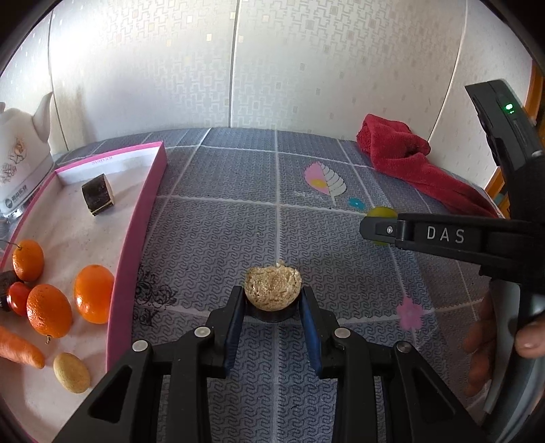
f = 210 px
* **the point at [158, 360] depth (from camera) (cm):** 6.1
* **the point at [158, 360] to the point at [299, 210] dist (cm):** 15.9
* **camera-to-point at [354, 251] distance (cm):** 16.2
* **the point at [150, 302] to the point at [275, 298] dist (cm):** 8.3
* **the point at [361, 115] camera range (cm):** 28.7
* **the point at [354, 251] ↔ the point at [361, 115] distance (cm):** 26.6
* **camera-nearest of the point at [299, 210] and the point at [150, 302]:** point at [150, 302]
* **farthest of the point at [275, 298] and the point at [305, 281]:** point at [305, 281]
